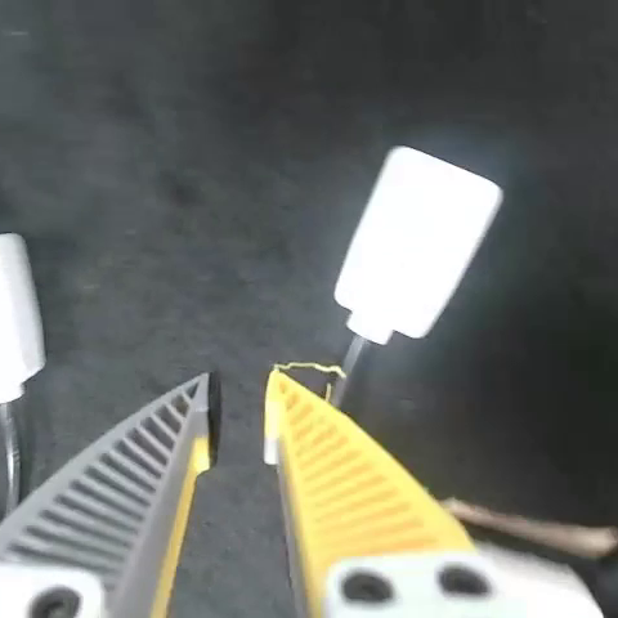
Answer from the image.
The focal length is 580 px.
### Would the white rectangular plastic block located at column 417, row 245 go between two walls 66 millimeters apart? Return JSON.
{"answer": true}

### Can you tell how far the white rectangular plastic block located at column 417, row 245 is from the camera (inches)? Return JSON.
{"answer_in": 6.9}

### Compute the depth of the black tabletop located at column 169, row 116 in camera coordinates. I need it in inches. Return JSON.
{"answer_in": 7.3}

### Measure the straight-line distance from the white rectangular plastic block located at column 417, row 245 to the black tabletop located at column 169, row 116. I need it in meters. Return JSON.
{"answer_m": 0.087}

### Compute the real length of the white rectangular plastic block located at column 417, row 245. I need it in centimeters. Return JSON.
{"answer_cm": 6.0}

